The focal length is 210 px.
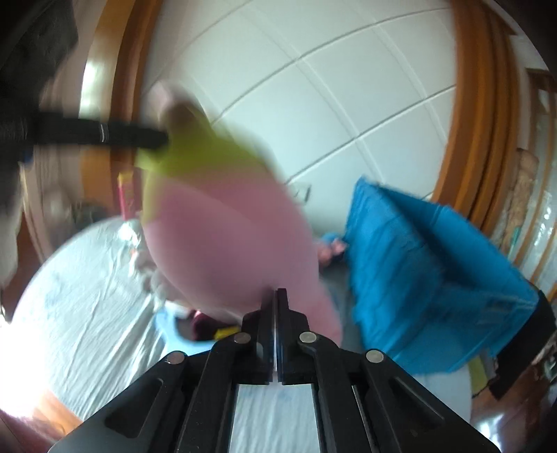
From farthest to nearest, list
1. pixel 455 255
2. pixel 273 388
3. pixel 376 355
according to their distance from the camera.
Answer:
pixel 455 255
pixel 273 388
pixel 376 355

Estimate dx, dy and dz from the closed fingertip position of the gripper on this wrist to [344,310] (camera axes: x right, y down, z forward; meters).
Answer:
(0.193, 0.163, 0.419)

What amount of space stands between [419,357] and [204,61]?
1.257 metres

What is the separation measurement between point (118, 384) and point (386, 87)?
130.2 centimetres

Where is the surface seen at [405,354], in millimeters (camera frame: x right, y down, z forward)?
(236, 210, 292)

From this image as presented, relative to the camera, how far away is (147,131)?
0.086 metres

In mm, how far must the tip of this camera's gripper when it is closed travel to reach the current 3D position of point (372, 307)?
314

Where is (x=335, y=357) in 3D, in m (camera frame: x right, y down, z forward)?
(0.022, 0.043, 0.066)

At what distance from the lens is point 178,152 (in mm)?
101

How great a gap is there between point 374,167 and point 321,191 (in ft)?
0.905

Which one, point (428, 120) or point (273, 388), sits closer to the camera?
point (273, 388)

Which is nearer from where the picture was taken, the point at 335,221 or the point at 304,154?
the point at 304,154

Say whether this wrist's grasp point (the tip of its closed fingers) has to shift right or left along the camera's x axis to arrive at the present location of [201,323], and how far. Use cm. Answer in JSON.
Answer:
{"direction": "left", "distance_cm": 15.3}

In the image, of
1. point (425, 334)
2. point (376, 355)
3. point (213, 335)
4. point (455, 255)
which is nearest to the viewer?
point (376, 355)

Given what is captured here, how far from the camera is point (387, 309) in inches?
11.96

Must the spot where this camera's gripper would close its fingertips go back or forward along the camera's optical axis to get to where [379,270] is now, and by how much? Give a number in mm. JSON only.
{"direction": "forward", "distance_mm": 241}

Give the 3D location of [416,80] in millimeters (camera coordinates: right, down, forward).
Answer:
(650, -720, 611)

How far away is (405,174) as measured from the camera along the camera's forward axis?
84.4cm

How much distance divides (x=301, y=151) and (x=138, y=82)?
0.881m

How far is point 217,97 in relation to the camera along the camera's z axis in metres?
0.781

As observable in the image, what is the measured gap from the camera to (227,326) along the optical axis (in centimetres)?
42.7

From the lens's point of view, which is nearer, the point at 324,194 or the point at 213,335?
the point at 213,335

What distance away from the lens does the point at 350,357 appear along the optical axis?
6.9 centimetres

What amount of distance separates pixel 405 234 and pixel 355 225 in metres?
0.301

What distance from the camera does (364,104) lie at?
28.63 inches

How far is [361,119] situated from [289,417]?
3.358 feet

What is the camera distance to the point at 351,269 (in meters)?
0.557
